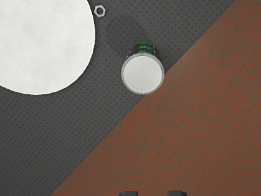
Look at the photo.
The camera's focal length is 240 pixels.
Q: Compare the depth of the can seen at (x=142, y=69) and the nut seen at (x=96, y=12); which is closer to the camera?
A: the can
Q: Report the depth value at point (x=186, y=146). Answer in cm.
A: 156.7 cm
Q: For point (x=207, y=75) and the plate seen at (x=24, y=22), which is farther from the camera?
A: point (x=207, y=75)
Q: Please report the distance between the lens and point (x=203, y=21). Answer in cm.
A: 43.8 cm
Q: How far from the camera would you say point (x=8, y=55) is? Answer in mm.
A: 486 mm
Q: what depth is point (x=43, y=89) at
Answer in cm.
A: 49.5 cm
